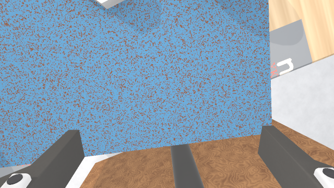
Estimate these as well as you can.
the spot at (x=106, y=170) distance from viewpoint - 95.6 centimetres.
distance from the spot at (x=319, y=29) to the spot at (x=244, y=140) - 62.1 centimetres.
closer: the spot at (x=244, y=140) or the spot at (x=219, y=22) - The spot at (x=219, y=22).
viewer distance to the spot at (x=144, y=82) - 18.2 centimetres.
